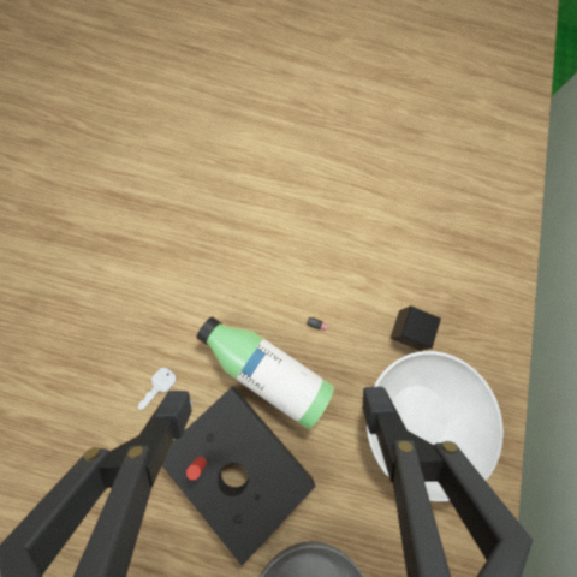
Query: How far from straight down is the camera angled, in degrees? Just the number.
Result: 13
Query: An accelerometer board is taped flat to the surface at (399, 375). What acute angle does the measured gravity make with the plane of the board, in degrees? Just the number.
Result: 48
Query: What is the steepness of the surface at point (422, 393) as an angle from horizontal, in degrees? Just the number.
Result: 1
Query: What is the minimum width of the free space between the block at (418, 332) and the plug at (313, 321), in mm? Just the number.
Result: 79
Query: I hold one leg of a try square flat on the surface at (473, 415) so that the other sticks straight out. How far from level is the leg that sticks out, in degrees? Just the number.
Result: 46
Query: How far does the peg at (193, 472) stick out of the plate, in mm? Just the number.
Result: 28
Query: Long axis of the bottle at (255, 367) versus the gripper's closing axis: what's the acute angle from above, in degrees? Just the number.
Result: 35
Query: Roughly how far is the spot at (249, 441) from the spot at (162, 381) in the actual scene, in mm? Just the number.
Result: 121
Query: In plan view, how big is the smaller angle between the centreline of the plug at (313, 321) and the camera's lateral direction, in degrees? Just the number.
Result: 21
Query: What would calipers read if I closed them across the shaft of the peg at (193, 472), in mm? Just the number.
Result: 13
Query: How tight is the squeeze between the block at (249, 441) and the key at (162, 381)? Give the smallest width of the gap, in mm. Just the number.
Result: 47
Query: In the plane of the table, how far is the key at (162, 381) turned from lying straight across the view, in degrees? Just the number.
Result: 51
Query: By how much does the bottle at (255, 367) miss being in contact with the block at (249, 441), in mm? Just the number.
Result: 10
